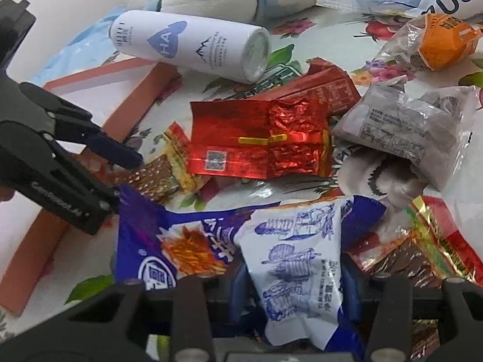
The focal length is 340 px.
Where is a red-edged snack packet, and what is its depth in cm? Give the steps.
Location: (246, 138)
Opposite edges: (191, 141), (329, 135)
Size in pixels = sqrt((329 - 191)^2 + (141 - 135)^2) = 138 px
Real size ≈ 9.7 cm
Distance from the camera = focal length * real size / size in pixels = 340 * 9.7 / 138 = 23.9 cm
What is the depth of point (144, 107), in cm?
34.7
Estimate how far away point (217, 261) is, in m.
0.163
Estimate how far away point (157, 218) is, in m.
0.169
